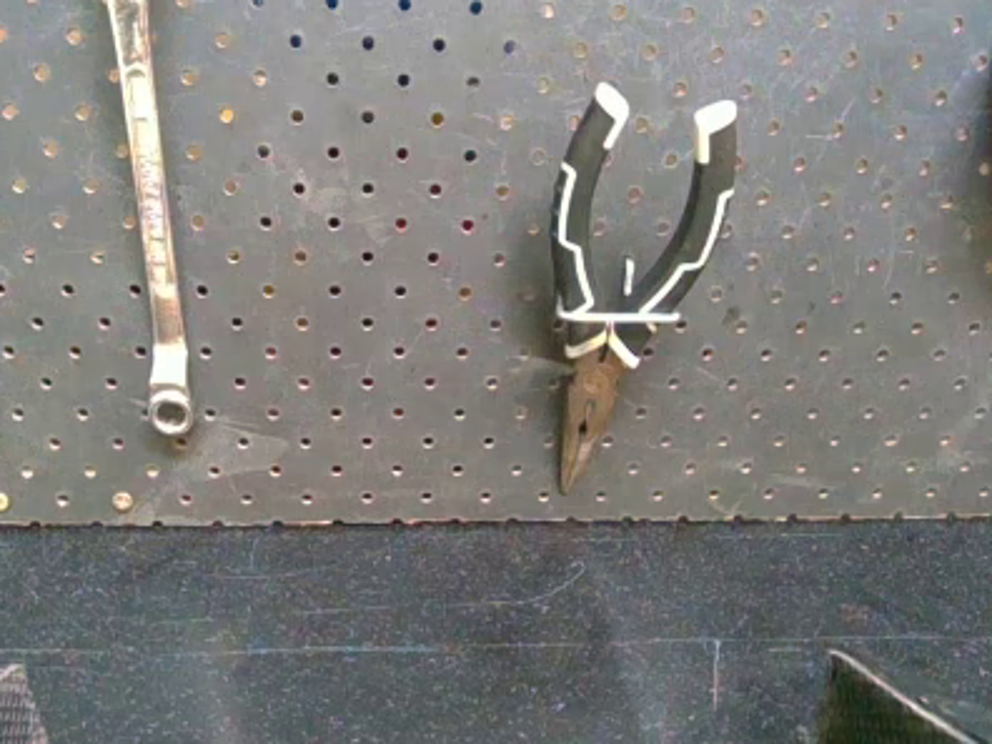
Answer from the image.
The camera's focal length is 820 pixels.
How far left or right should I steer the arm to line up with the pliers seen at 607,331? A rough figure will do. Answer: right: 6 cm
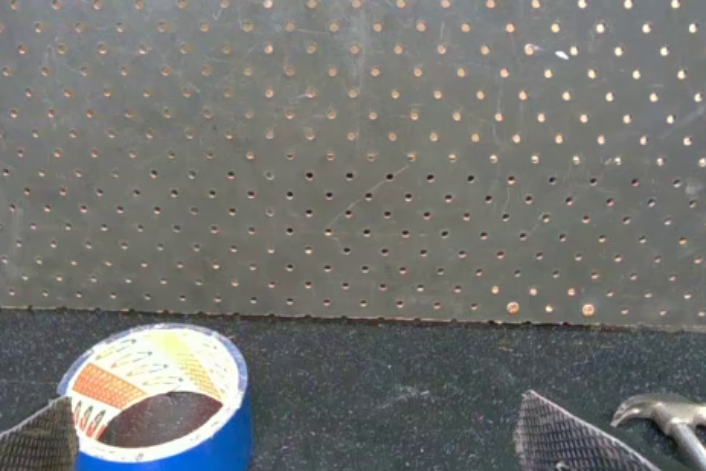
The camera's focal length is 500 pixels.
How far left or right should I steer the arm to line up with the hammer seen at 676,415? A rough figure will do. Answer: right: 20 cm
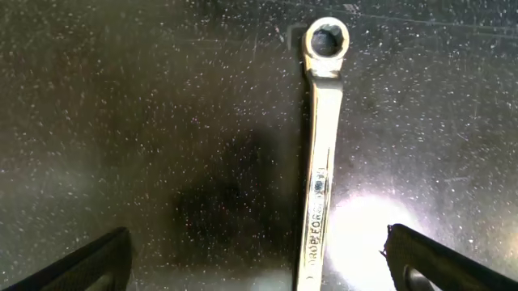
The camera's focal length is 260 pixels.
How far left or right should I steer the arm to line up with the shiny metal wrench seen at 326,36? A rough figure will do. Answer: right: 3 cm
